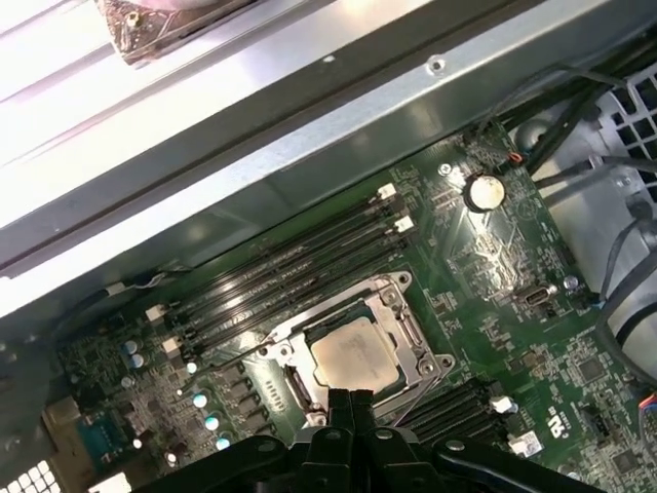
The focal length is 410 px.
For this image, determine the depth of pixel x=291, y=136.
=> 9.5 cm.
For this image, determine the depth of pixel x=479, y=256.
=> 24.2 cm.
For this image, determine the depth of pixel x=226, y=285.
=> 24.3 cm.
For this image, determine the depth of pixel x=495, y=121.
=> 24.4 cm.
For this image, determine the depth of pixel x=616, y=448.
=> 24.0 cm.
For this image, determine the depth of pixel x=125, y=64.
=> 27.3 cm.
